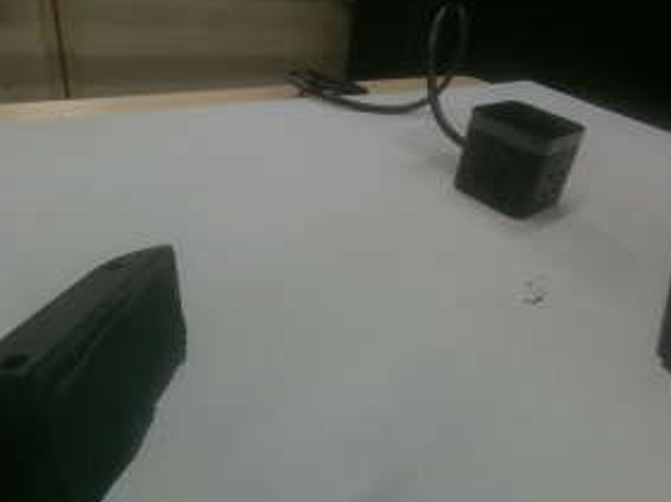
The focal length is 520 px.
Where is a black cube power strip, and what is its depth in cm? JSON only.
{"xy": [516, 163], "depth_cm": 32.2}
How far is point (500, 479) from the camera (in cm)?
17.0
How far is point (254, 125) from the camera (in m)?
0.401
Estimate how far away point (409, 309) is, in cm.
23.9
